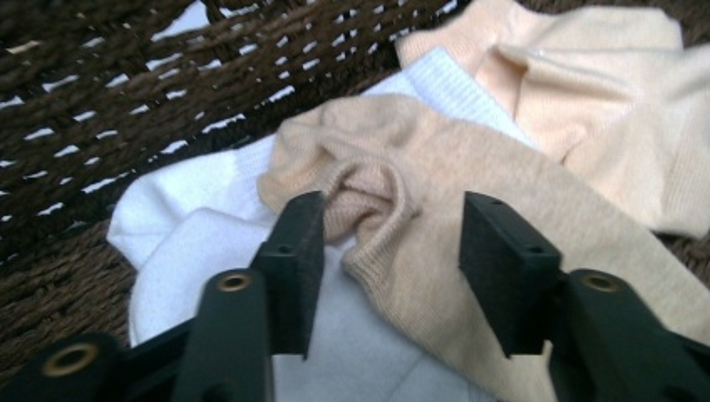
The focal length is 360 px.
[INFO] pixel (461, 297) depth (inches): 4
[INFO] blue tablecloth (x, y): no blue tablecloth in this image
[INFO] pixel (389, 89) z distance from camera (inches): 6
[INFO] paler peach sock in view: yes
